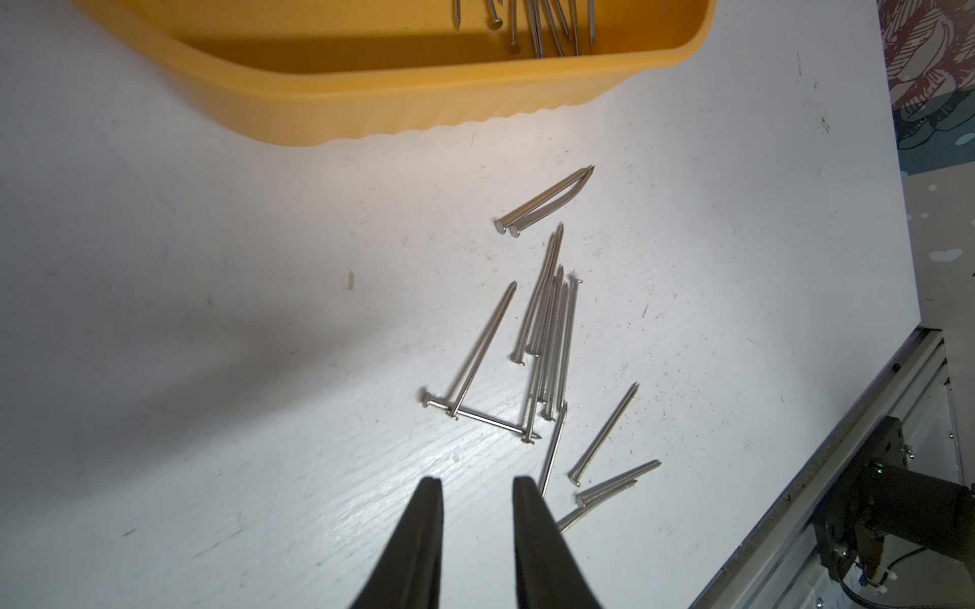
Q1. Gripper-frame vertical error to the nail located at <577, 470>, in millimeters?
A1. 89 mm down

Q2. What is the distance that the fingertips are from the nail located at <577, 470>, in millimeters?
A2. About 130 mm

